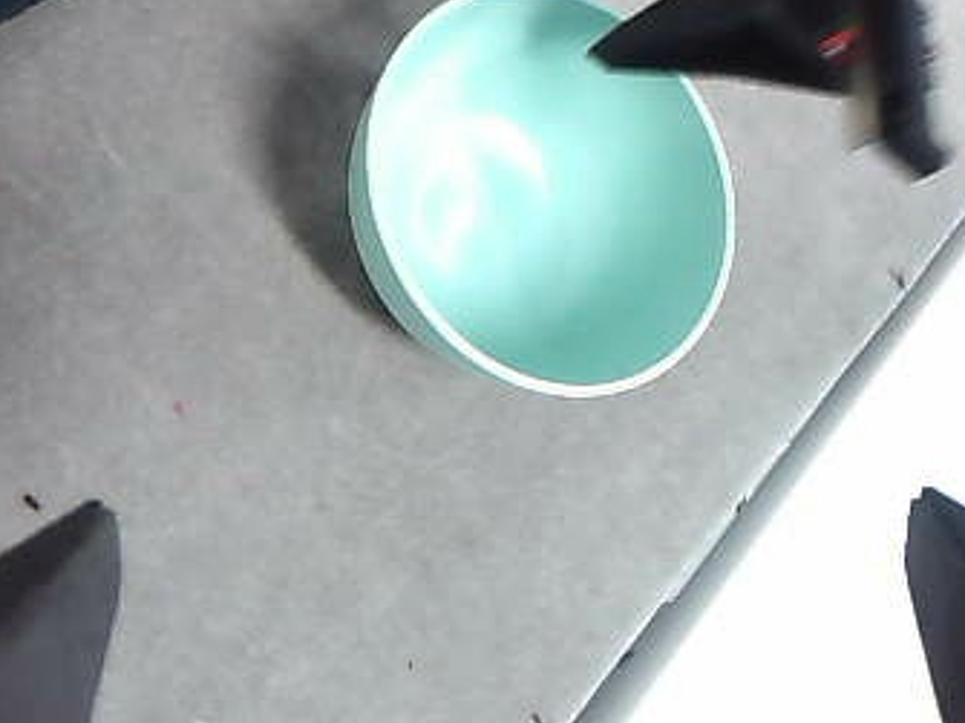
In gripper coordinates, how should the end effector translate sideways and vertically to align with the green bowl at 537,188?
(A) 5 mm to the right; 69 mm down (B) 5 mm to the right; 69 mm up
(A)
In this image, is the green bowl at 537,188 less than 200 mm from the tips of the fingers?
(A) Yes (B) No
(B)
